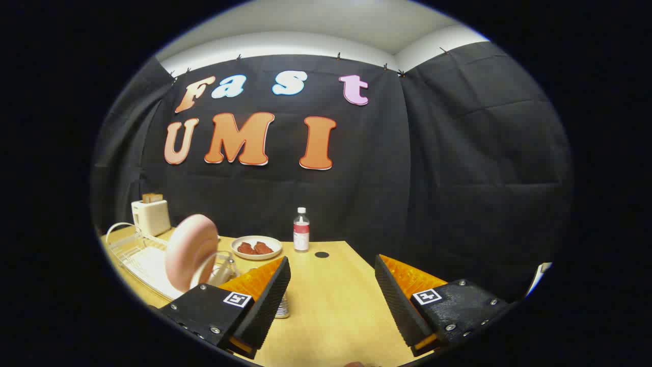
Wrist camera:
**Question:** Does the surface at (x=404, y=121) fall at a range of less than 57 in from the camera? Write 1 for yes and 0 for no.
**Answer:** 1

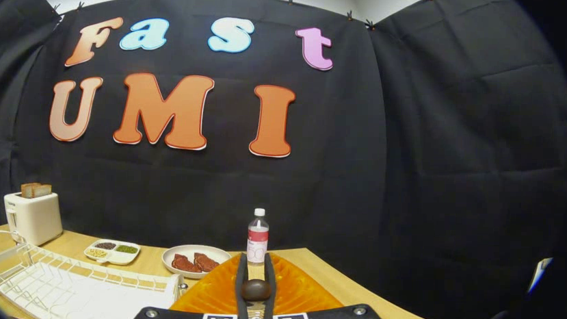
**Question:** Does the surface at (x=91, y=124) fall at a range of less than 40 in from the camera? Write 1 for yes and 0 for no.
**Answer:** 1

